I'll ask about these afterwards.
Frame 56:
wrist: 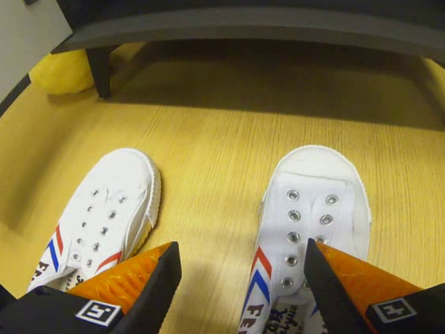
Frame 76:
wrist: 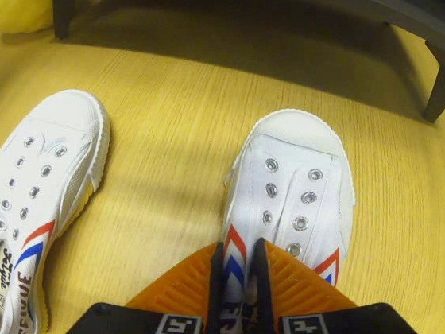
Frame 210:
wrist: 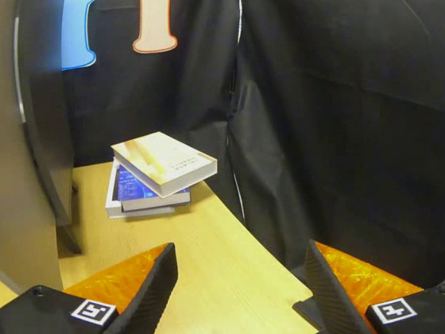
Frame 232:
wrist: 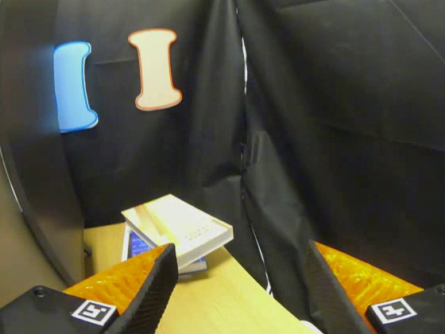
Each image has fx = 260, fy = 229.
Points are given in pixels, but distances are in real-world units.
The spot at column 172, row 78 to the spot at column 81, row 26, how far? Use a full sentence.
A straight line from the spot at column 172, row 78 to the spot at column 81, row 26 would be 36.3 cm long.
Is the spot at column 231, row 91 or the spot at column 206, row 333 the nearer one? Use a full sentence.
Between the spot at column 231, row 91 and the spot at column 206, row 333, the one closer to the camera is the spot at column 206, row 333.
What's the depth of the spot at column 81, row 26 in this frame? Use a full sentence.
The depth of the spot at column 81, row 26 is 55.6 cm.
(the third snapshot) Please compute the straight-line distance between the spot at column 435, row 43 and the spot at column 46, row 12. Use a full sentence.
Measured point to point, the spot at column 435, row 43 and the spot at column 46, row 12 are 77.5 cm apart.
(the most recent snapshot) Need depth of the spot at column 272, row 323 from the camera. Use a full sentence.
In camera coordinates, the spot at column 272, row 323 has a depth of 40.0 cm.
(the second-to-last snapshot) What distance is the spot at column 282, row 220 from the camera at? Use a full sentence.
Relative to the camera, the spot at column 282, row 220 sits at a depth of 90.3 cm.
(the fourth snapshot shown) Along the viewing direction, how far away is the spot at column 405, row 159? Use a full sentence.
By my estimate, the spot at column 405, row 159 is 42.4 cm from the camera.
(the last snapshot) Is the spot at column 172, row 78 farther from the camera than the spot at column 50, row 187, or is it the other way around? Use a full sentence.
Seen from the camera, of the spot at column 172, row 78 and the spot at column 50, row 187 the further one is the spot at column 172, row 78.
